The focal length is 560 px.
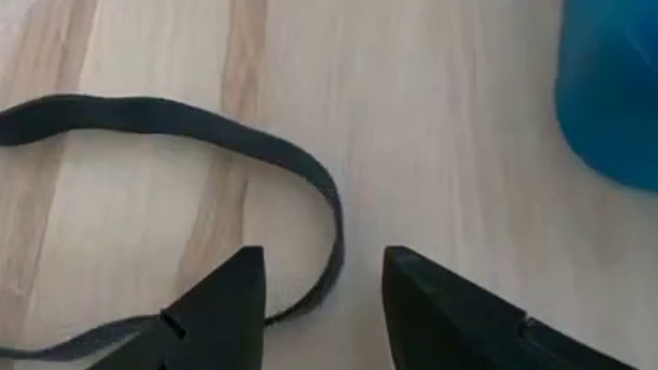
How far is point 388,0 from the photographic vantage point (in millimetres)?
149

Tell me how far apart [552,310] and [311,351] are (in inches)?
2.01

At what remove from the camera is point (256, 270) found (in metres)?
0.093

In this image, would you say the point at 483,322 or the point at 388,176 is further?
the point at 388,176

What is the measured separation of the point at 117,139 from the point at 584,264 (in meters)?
0.111

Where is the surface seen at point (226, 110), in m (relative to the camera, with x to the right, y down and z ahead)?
(-0.026, -0.019, 0.138)

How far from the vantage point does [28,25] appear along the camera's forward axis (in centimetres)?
14.7

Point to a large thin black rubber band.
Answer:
(21,231)

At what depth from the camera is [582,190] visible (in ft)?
0.432

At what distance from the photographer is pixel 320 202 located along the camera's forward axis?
130mm

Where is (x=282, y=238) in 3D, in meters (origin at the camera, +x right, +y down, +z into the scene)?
(-0.011, 0.012, 0.128)

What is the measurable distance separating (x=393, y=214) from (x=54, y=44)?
0.101 m

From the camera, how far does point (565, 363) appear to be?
0.066 meters

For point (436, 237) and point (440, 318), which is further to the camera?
point (436, 237)

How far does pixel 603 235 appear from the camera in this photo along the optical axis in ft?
0.421

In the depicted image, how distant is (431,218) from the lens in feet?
0.425

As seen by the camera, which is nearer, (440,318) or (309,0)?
(440,318)

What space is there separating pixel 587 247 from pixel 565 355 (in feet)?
0.217
